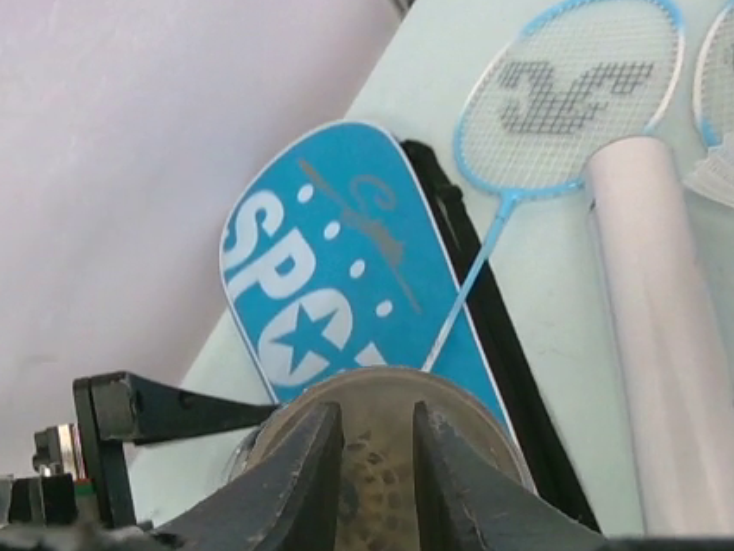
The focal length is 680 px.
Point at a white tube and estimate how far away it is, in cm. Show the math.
Location: (695, 462)
Edge pixels: (619, 348), (716, 332)
Apparent size = √((716 − 619)² + (348 − 332)²) = 98 px
Physical size ≈ 5.7 cm
Distance from the camera = focal length × physical size ÷ apparent size = 680 × 5.7 ÷ 98 = 39.6 cm
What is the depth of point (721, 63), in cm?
53.2
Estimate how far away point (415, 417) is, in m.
0.136
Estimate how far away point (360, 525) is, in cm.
14.7
